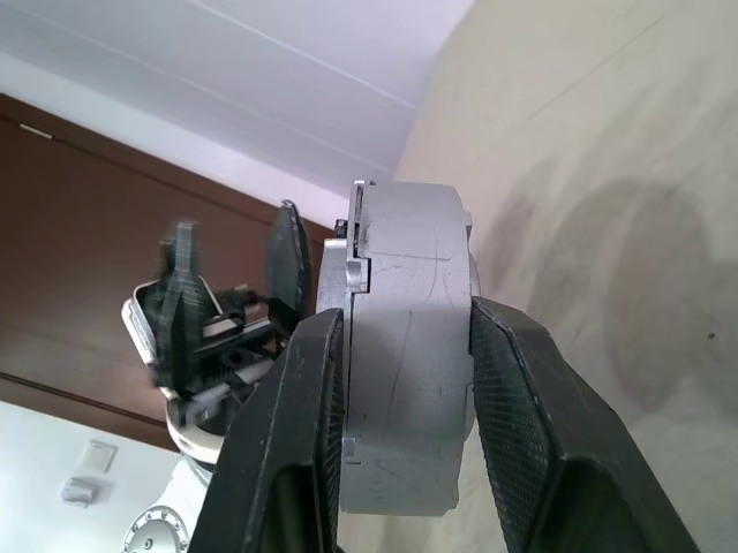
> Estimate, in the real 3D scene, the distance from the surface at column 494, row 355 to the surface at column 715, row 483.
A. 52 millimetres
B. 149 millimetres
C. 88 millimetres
C
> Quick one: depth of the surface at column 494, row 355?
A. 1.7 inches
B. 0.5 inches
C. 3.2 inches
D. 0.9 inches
C
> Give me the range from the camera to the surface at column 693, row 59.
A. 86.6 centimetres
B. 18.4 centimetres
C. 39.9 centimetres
B
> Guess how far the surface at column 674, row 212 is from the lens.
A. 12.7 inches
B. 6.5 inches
B
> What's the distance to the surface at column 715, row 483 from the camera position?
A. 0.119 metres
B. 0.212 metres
A
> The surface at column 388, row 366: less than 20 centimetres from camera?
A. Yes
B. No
A
